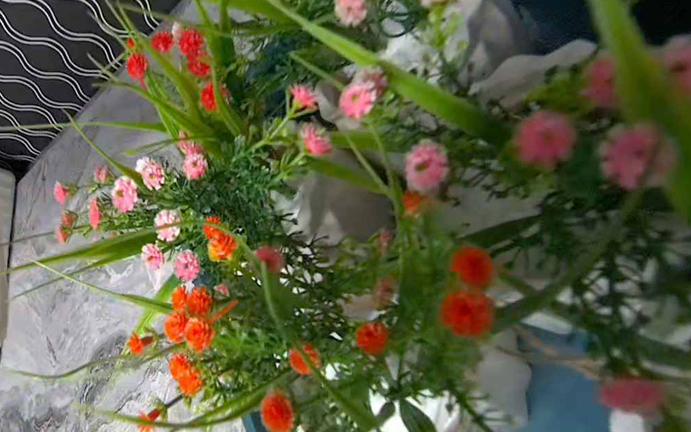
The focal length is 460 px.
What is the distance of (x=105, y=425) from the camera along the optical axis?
1.304 feet

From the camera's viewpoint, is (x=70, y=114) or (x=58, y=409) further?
(x=70, y=114)

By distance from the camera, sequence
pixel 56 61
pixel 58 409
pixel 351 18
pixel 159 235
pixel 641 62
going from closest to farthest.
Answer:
pixel 641 62, pixel 351 18, pixel 159 235, pixel 58 409, pixel 56 61

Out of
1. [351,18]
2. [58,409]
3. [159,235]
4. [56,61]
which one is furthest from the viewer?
[56,61]

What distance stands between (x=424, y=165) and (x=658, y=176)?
0.045 m

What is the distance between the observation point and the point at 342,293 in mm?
159

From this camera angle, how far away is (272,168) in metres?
0.160

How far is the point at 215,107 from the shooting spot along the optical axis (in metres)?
0.167

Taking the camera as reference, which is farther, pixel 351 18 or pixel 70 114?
pixel 70 114

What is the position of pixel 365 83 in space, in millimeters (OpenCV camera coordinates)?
(3, -35, 143)

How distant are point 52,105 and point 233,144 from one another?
56.3 centimetres

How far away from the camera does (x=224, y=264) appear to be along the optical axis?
14.5 cm

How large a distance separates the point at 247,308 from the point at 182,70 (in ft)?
0.310

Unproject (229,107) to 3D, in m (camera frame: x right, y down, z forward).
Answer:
(-0.043, -0.037, 0.168)

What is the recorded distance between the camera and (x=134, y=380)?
0.391 metres

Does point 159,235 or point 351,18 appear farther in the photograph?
point 159,235

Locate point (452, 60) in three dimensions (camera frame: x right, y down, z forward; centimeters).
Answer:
(2.8, -4.2, 15.8)

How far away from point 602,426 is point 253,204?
0.582ft

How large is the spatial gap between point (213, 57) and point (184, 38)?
0.042 ft

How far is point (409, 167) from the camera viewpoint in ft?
0.437

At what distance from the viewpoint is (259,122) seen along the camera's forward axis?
0.172m

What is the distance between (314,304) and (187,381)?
0.046m

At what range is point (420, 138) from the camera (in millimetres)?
148
